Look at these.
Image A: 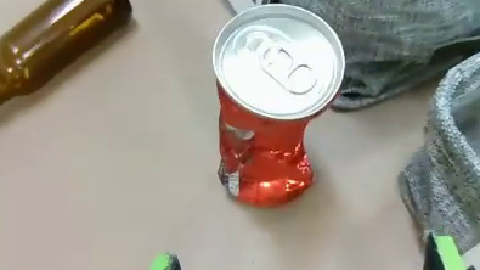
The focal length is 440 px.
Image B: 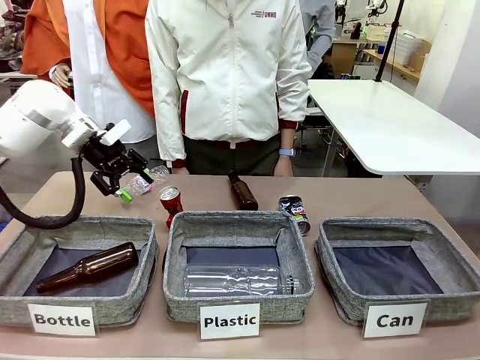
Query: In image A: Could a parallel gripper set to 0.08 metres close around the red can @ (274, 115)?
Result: Yep.
